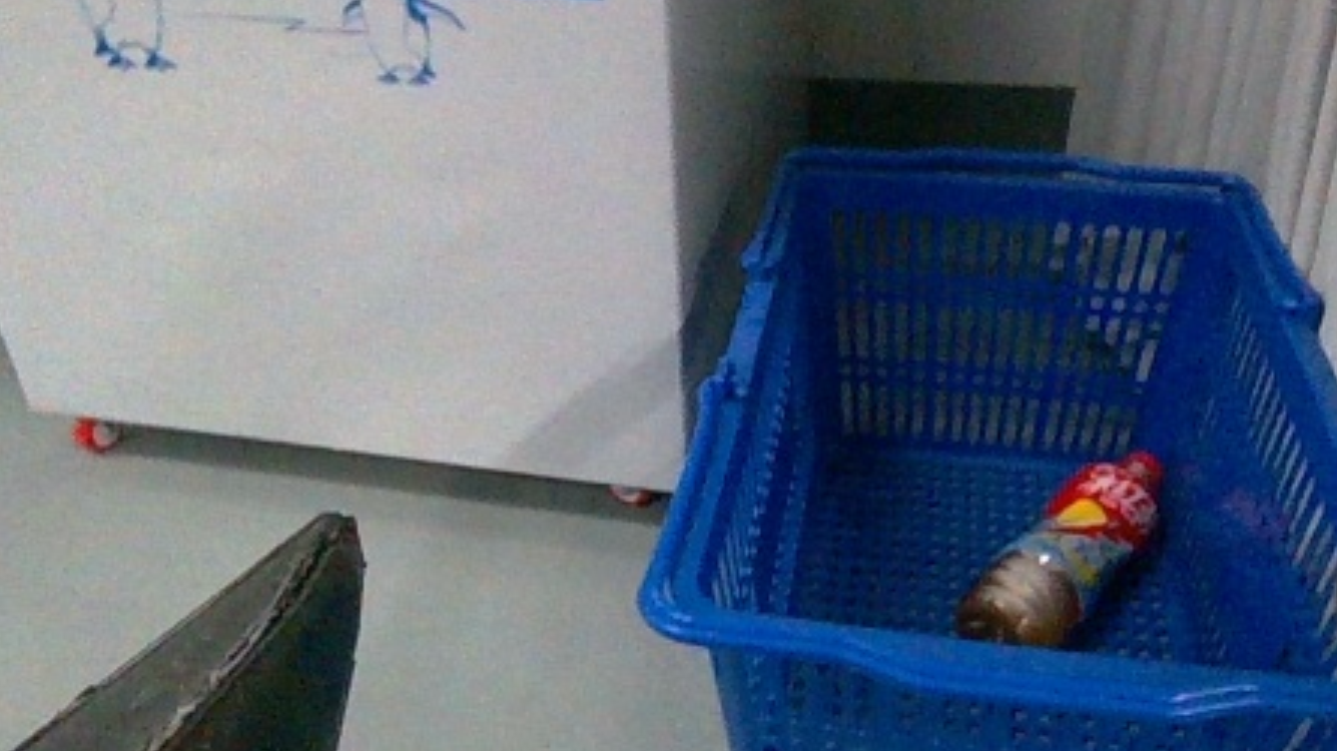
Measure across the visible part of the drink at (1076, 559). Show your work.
Real size: about 5.6 cm
Edge pixels: (1034, 526), (1107, 584)
Size in the image = sqrt((1107 - 1034)^2 + (584 - 526)^2) = 93 px
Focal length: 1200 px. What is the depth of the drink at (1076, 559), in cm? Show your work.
Distance from the camera = focal length * real size / size in the image = 1200 * 5.6 / 93 = 72.3 cm
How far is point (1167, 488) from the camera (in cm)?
80.4
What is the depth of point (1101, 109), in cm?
112.1
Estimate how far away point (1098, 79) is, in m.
1.108
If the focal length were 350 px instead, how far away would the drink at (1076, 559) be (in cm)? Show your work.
Distance from the camera = focal length * real size / size in the image = 350 * 5.6 / 93 = 21.1 cm
